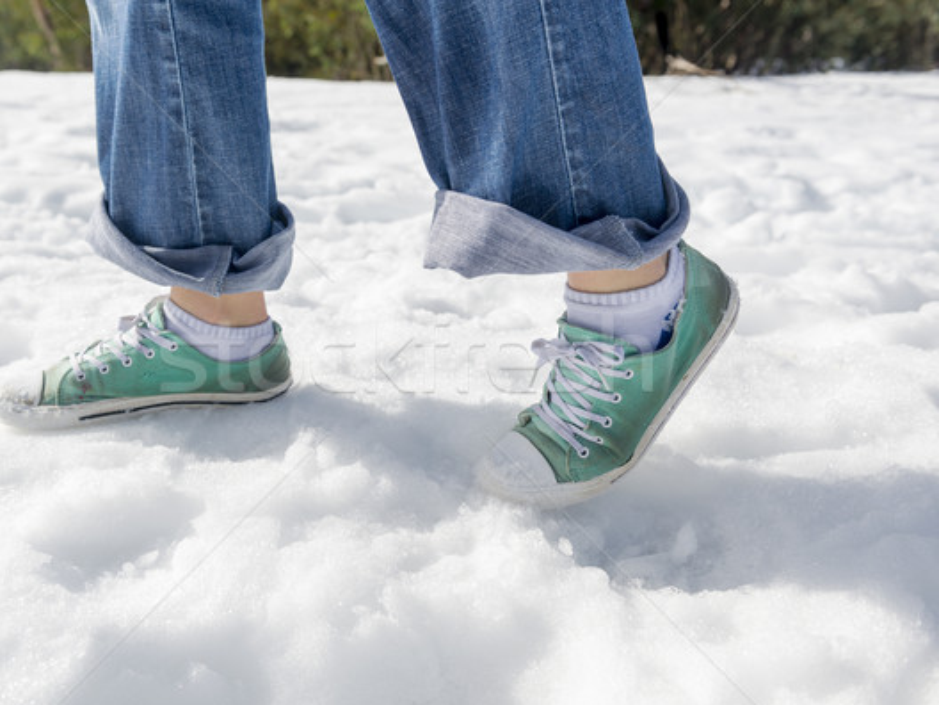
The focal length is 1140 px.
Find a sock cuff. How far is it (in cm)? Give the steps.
Location: (634, 294)
Edges: (566, 301), (682, 273)
Span in pixels = sqrt((682 - 566)^2 + (301 - 273)^2) = 119 px
True span: about 9.7 cm
Distance from the camera = focal length * true span / span in pixels = 1140 * 9.7 / 119 = 92.9 cm
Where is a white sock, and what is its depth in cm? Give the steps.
Location: (630, 308)
Edges: (569, 323), (682, 292)
Span in pixels = sqrt((682 - 569)^2 + (323 - 292)^2) = 117 px
True span: about 9.5 cm
Distance from the camera = focal length * true span / span in pixels = 1140 * 9.5 / 117 = 92.6 cm
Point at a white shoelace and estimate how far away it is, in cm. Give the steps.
Location: (578, 387)
Edges: (577, 453), (582, 342)
Span in pixels = sqrt((582 - 577)^2 + (453 - 342)^2) = 111 px
True span: about 9.2 cm
Distance from the camera = focal length * true span / span in pixels = 1140 * 9.2 / 111 = 94.5 cm
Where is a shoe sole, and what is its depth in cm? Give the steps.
Location: (125, 408)
Edges: (4, 419), (288, 387)
Span in pixels = sqrt((288 - 4)^2 + (419 - 387)^2) = 286 px
True span: about 25.9 cm
Distance from the camera = focal length * true span / span in pixels = 1140 * 25.9 / 286 = 103.2 cm
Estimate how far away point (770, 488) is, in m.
0.932
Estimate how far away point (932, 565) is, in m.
0.826
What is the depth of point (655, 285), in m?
0.923
